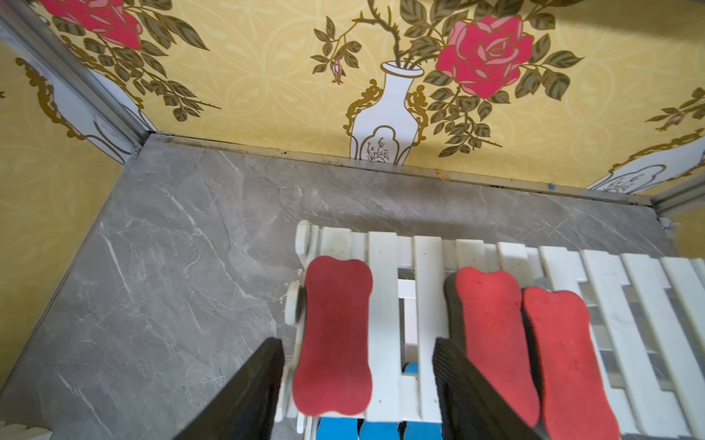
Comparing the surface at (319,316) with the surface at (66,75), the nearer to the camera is the surface at (319,316).
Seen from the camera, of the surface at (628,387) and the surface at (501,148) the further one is the surface at (501,148).
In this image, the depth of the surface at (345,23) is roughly 13 inches.
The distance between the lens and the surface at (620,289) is 7 inches.
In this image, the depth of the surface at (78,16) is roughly 13 inches.
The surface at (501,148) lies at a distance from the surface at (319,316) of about 20 inches.
